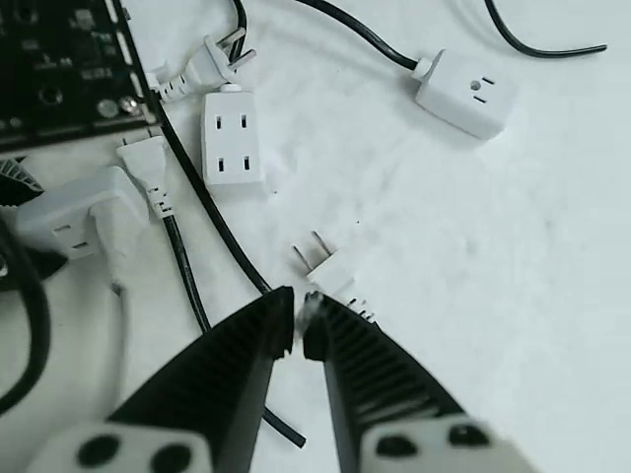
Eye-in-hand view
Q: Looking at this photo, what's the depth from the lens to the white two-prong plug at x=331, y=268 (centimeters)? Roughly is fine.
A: Approx. 22 centimeters
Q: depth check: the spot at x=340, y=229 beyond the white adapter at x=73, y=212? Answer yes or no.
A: Yes
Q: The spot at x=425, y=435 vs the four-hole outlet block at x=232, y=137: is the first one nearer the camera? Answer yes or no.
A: Yes
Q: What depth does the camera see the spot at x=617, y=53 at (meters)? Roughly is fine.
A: Approx. 0.27 meters
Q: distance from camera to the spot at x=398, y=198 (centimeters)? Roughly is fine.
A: Approx. 24 centimeters
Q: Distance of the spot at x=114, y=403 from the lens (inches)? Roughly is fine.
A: Approx. 8 inches
